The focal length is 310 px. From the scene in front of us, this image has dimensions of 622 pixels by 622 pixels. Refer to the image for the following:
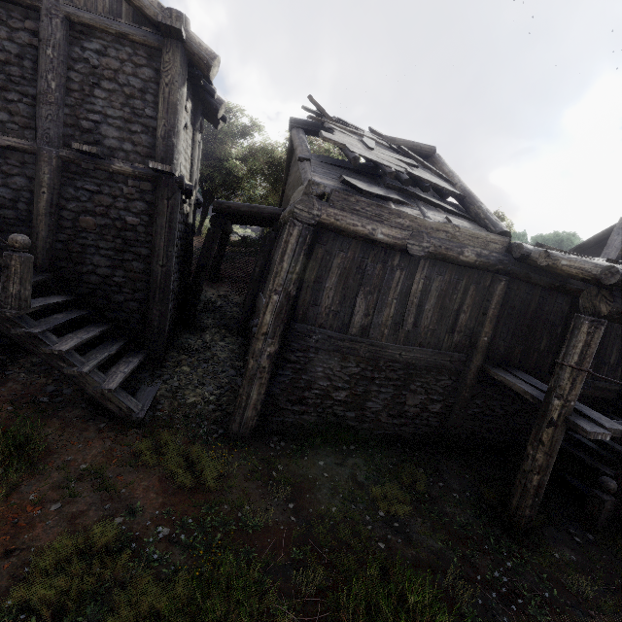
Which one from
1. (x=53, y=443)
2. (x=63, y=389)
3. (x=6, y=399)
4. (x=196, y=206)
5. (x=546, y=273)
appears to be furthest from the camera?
(x=196, y=206)

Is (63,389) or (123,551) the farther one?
(63,389)

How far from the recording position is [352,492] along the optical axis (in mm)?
5801

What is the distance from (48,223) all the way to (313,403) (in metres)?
7.29

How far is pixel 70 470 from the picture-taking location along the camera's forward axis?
4961mm

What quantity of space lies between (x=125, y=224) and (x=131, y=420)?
457 centimetres

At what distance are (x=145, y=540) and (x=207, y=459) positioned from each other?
1498 millimetres

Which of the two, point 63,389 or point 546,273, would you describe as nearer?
point 63,389

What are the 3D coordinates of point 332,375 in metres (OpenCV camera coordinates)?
(0.49, 1.44, 6.91)

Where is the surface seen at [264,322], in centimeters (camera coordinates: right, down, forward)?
(-92, 22, 620)

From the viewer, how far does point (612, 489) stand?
6020 millimetres

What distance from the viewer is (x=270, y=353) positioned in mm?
6281

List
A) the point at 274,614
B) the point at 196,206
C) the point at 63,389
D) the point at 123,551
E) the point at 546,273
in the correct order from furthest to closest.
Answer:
the point at 196,206 → the point at 546,273 → the point at 63,389 → the point at 123,551 → the point at 274,614

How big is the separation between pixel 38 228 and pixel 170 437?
563 cm

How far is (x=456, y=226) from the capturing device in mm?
6949

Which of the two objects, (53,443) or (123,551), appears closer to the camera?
(123,551)

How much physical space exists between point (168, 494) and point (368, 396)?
14.2 ft

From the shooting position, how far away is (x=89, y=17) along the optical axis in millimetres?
6656

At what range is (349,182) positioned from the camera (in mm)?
6602

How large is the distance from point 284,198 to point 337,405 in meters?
8.67

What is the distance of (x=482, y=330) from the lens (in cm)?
742

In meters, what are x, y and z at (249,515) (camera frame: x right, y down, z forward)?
(-0.97, 3.21, 4.88)

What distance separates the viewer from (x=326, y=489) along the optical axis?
5734mm
